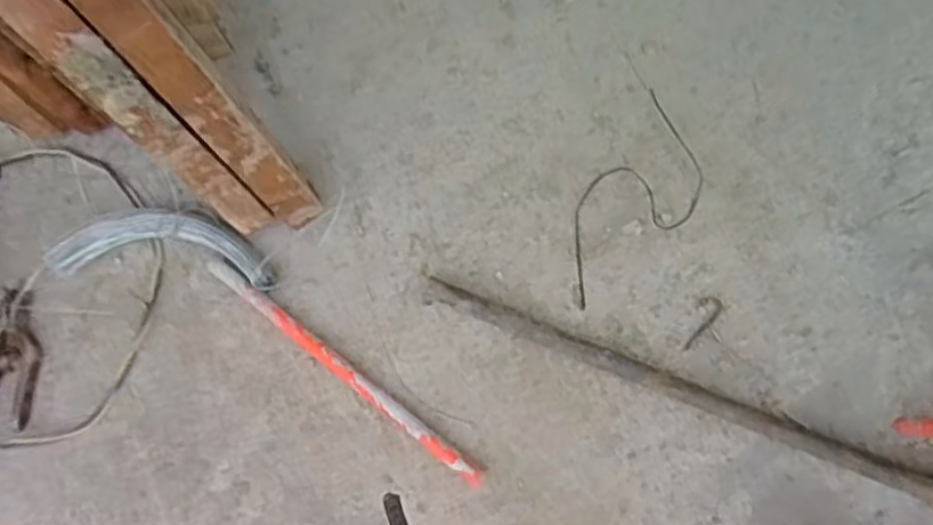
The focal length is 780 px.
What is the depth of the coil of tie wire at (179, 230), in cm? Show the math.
Edges: (44, 256), (273, 271)
Actual size ~ 31.0 cm
Size in pixels = sqrt((273 - 44)**2 + (271 - 256)**2) = 229 px
Depth = focal length * actual size / size in pixels = 780 * 31.0 / 229 = 105.6 cm
